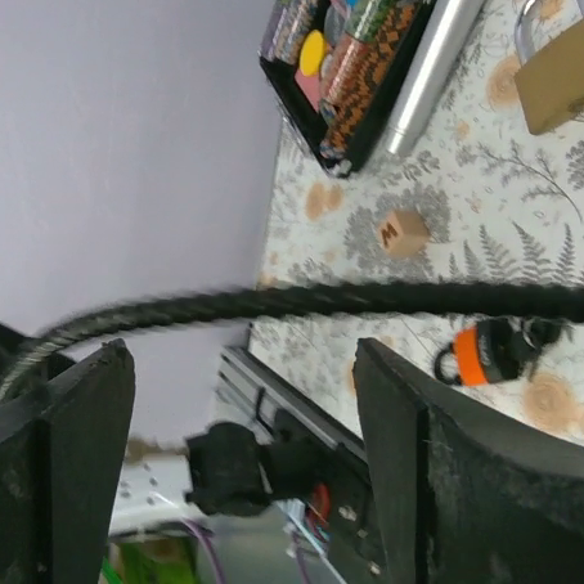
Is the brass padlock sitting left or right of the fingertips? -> From the hand's current position, the brass padlock is to the right.
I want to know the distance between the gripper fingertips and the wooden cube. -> From the end effector fingertips to the wooden cube it is 35.7 cm.
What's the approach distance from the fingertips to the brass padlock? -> The gripper's remaining advance to be level with the brass padlock is 24.7 cm.
